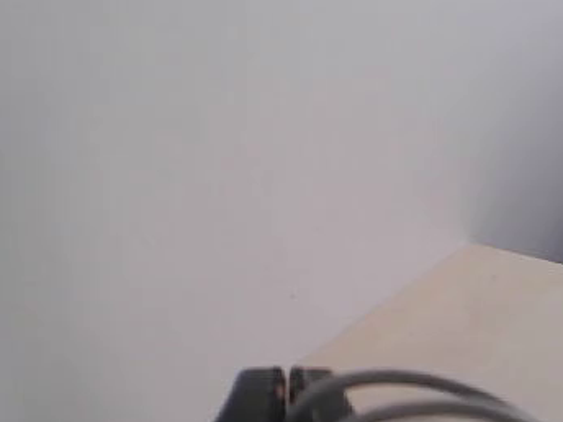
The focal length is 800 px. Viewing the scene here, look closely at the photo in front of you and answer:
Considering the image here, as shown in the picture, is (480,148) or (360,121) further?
(480,148)

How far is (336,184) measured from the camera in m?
0.84

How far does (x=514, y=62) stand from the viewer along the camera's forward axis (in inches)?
41.74

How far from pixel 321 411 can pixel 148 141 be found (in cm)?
56.8

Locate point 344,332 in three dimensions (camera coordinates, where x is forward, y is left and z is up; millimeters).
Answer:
(923, -72, -140)

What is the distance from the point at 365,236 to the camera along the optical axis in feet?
2.96

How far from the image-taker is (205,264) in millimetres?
727

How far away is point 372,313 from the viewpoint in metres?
0.95

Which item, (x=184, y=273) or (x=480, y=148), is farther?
(x=480, y=148)

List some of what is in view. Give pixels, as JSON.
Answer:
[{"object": "cable", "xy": [454, 408]}]

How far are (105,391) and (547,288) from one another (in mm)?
555

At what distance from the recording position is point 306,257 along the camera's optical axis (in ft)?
2.73

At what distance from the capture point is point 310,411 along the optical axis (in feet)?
0.33

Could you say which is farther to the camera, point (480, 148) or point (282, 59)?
point (480, 148)

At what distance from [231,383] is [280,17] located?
13.89 inches

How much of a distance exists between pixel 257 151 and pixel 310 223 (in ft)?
0.38

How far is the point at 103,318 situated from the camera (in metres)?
0.66

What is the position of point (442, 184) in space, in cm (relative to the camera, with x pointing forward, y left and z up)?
(99.7, -20.0, 3.3)
